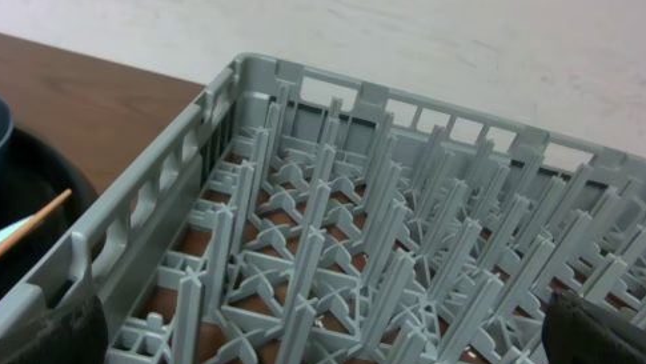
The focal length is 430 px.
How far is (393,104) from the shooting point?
20.56 inches

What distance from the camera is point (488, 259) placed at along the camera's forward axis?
0.377 m

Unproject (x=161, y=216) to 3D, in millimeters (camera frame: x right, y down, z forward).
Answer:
(-107, 23, 288)

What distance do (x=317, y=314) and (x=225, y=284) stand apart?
66 mm

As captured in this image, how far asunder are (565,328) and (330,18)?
0.523m

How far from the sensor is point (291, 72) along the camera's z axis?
1.475 ft

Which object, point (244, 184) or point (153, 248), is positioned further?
point (244, 184)

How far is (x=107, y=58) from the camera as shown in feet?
1.955

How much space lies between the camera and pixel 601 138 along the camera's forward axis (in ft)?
1.967

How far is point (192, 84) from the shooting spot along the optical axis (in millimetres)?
593

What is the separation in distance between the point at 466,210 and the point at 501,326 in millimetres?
145

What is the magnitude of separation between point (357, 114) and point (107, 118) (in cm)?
27.4

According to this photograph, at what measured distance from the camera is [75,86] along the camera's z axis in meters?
0.514

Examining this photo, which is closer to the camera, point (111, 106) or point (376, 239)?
point (376, 239)

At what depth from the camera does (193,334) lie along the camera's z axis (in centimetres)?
23.0

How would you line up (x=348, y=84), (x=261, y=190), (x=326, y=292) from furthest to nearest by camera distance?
(x=348, y=84), (x=261, y=190), (x=326, y=292)

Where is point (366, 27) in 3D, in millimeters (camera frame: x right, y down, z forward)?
(57, -198, 549)

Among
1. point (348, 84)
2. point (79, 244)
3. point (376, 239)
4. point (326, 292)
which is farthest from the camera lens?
point (348, 84)

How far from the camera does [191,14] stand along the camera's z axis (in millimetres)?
558

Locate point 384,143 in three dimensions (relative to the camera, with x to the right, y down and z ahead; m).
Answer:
(0.063, -0.040, 0.445)

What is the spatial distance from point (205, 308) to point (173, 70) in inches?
16.54

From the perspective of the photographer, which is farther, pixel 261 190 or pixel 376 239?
pixel 261 190

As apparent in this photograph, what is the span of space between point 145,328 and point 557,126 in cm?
57.2
